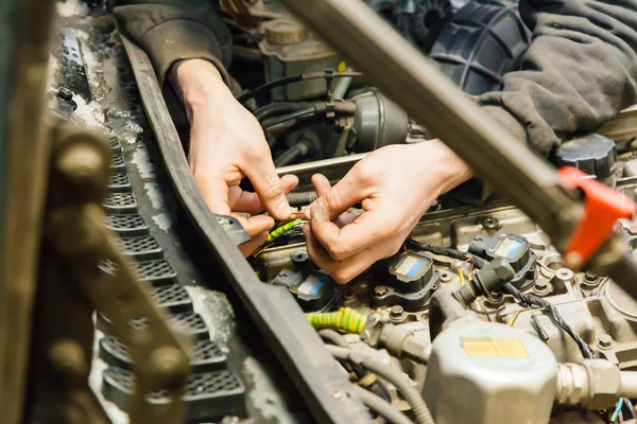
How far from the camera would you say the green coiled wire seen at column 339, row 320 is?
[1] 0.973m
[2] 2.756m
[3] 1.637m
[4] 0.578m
1
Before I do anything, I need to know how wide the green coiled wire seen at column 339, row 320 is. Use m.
0.018m
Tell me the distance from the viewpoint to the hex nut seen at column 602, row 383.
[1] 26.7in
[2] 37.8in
2
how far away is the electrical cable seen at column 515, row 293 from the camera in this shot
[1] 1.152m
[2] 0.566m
1
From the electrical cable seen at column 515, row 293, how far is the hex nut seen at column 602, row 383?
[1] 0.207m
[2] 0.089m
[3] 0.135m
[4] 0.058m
1
